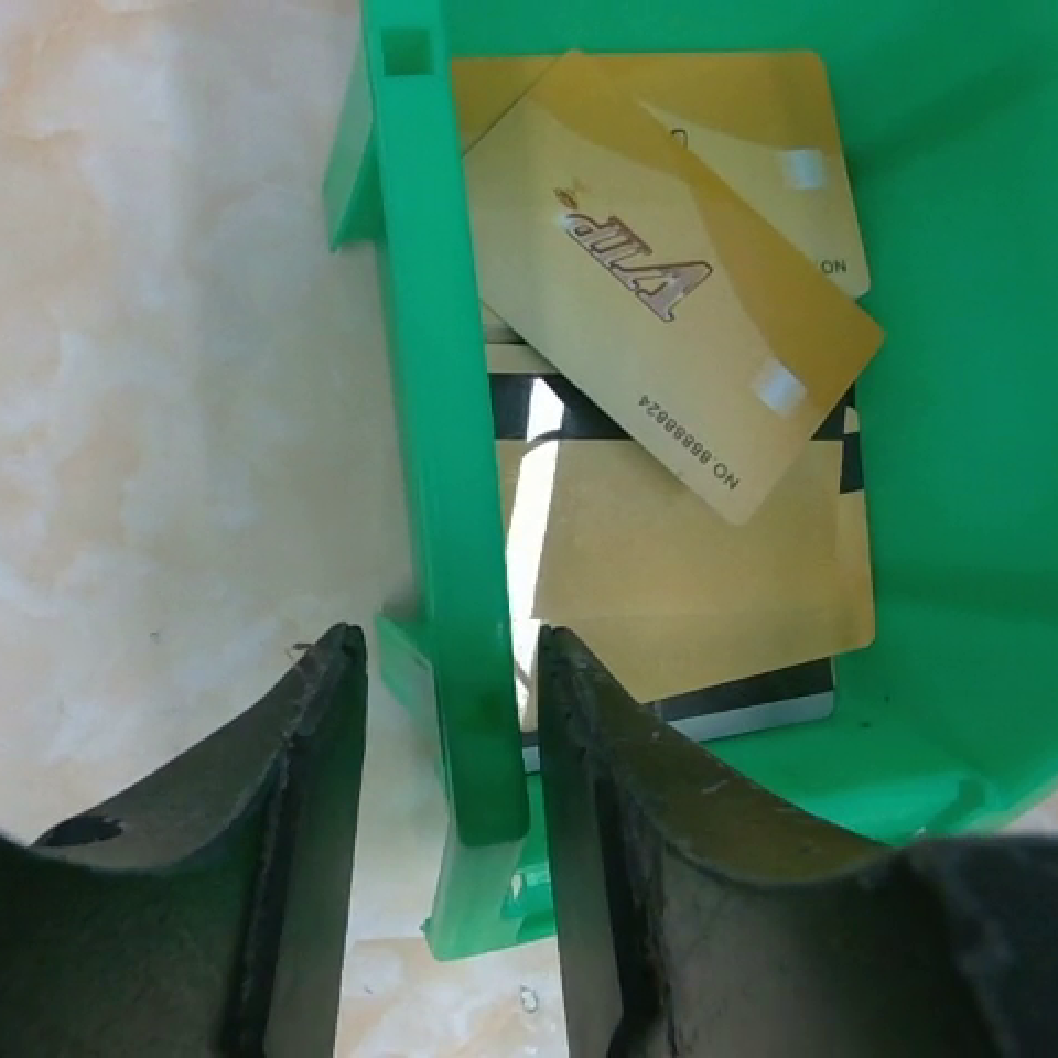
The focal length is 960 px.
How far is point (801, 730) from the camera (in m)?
0.207
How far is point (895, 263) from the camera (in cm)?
18.8
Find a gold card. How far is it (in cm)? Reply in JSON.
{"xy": [644, 276], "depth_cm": 18.1}
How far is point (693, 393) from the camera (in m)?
0.180
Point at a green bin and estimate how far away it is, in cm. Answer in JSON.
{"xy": [1015, 671], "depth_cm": 17.2}
